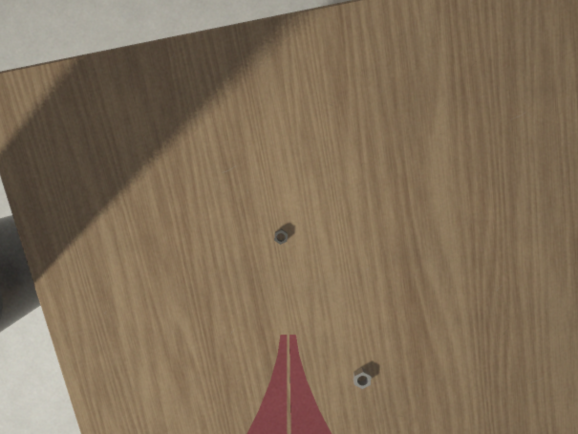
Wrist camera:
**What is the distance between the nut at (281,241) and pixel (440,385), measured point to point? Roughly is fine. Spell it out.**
Eighteen centimetres

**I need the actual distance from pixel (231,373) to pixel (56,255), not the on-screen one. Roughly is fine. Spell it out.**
Sixteen centimetres

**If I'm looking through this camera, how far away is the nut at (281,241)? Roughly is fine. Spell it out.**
Thirty-one centimetres

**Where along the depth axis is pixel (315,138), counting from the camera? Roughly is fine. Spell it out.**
Thirty centimetres

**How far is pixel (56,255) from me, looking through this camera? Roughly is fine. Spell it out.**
Thirty-two centimetres

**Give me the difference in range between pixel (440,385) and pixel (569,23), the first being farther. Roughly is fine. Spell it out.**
Five centimetres

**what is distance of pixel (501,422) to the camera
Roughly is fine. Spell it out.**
Thirty-four centimetres

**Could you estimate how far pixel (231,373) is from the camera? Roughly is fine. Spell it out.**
Thirty-three centimetres

